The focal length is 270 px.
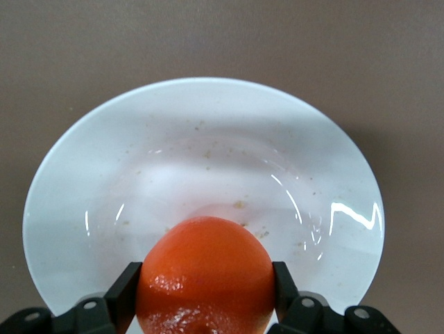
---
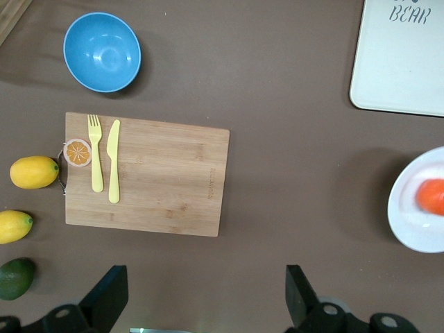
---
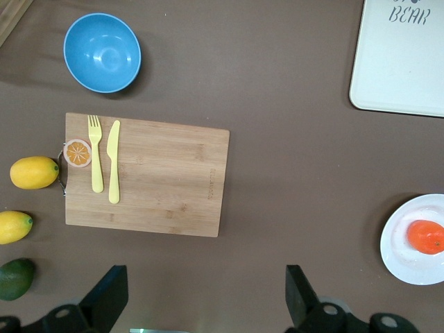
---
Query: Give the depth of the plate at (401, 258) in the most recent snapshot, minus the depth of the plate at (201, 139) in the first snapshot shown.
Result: 0.466 m
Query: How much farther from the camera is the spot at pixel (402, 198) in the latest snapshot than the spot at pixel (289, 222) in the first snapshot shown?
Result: 0.423 m
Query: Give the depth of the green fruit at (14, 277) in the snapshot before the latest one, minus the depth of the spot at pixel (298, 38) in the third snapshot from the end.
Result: 0.388 m
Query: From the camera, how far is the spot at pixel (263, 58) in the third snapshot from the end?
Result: approx. 0.161 m
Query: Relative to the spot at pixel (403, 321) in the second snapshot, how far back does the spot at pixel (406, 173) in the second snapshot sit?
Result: approx. 0.476 m
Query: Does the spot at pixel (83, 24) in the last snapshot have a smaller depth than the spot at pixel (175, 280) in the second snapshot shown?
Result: yes
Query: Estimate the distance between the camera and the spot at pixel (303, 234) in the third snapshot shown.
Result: approx. 0.623 m
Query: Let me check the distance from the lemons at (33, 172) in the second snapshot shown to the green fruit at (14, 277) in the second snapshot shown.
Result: approx. 0.231 m
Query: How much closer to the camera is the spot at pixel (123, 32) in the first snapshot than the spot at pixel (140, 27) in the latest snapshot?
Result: 0.366 m
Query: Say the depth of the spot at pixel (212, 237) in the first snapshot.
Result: approx. 0.134 m
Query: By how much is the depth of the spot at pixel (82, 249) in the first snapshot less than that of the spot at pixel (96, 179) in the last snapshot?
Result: 0.370 m
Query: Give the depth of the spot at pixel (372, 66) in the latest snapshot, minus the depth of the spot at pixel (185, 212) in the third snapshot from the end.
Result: 0.366 m
